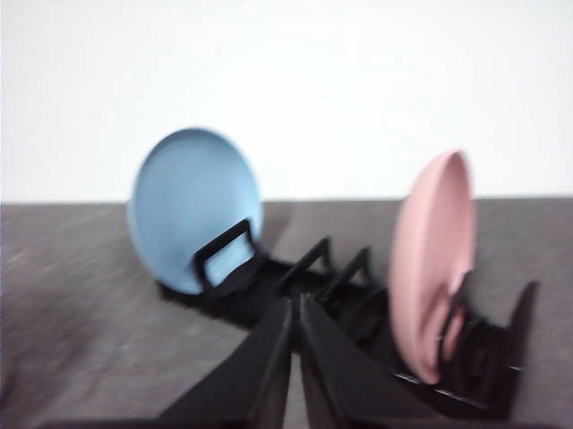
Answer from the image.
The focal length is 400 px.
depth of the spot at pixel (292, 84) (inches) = 26.5
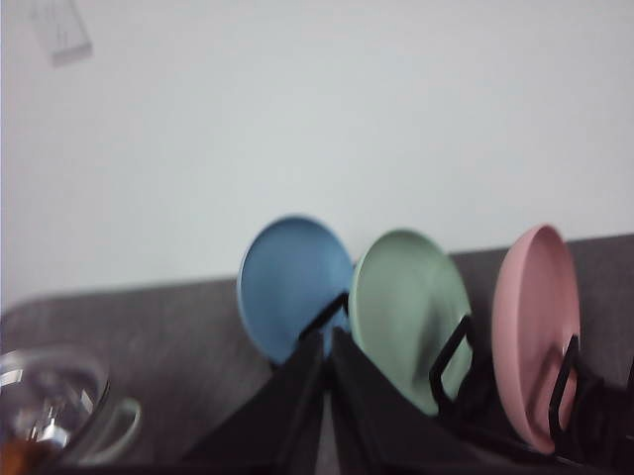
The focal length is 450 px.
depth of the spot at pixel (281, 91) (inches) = 29.1
